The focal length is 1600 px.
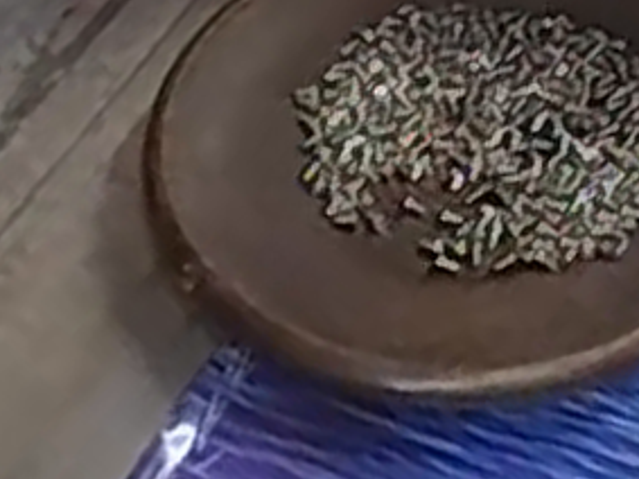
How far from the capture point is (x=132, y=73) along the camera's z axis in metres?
0.339

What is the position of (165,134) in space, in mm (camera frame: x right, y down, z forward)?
(-29, -20, 304)

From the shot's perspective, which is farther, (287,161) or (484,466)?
(287,161)

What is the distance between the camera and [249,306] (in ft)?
0.904

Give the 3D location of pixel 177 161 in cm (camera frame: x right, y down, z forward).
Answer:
(-2.6, -1.4, 29.8)

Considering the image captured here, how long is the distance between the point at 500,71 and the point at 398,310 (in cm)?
6.4

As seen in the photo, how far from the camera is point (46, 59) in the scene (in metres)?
0.348

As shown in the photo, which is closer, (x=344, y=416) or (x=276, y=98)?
(x=344, y=416)

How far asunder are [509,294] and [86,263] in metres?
0.081

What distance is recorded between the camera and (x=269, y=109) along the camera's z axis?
31.6cm

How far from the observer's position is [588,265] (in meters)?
0.288

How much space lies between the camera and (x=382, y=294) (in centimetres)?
28.5

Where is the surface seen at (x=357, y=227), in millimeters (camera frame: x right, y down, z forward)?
(7, -2, 300)

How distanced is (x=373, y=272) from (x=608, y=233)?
44mm

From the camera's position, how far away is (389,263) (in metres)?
0.293

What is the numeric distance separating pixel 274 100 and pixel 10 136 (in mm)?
57

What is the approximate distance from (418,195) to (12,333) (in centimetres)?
7.9

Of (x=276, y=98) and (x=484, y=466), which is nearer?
(x=484, y=466)

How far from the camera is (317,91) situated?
317 millimetres

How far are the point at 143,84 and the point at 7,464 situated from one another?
0.091 meters

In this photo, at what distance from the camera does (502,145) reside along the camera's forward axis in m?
0.308
